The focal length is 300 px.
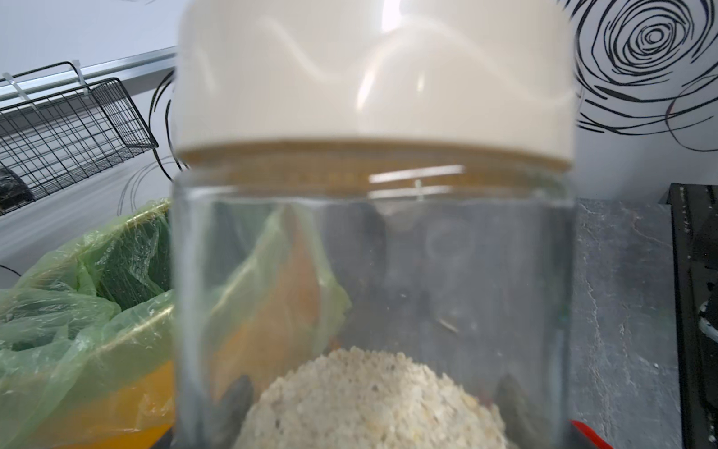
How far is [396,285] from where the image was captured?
0.278 feet

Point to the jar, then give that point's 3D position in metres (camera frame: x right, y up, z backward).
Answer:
[372,259], at (0.004, -0.009, -0.080)

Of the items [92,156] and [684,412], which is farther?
[92,156]

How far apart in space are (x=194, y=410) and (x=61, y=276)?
298 millimetres

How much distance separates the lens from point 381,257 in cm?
8.0

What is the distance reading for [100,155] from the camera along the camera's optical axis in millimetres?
505

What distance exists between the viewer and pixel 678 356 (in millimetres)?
324

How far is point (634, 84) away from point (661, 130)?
0.09m

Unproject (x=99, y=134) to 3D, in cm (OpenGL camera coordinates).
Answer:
(-42.1, 13.8, -49.9)

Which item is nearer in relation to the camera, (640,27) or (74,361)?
(74,361)

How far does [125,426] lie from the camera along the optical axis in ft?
0.57

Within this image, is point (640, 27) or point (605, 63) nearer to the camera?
point (640, 27)

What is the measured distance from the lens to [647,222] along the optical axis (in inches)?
18.54

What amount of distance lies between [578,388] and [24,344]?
1.538ft

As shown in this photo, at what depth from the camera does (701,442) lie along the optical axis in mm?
261

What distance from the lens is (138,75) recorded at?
1.693ft

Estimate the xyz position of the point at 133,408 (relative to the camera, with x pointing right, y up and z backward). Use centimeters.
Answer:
(-12.3, -9.4, -17.1)

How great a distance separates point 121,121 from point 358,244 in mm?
631
